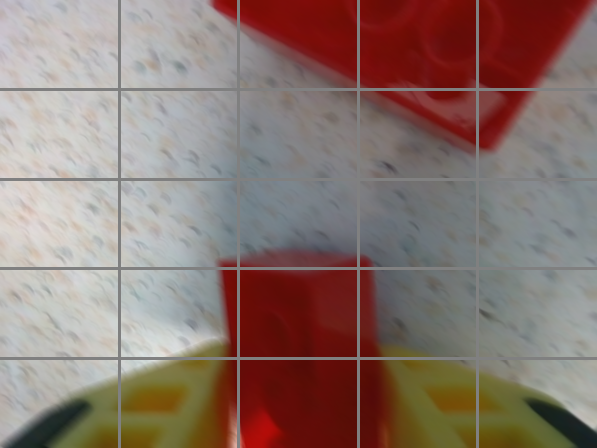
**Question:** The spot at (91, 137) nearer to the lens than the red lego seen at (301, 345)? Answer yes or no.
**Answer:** no

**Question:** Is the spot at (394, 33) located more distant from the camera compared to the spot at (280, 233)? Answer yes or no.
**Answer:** no

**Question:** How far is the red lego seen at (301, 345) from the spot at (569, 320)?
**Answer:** 2.5 inches

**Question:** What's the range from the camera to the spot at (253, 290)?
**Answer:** 3.0 inches

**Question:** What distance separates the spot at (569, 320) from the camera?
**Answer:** 3.3 inches

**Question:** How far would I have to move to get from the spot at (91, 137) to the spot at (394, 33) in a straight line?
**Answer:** 4.0 inches

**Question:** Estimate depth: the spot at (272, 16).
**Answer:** 2.9 inches

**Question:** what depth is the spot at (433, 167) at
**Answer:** 3.5 inches

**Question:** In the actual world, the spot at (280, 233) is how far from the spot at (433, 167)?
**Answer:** 1.7 inches

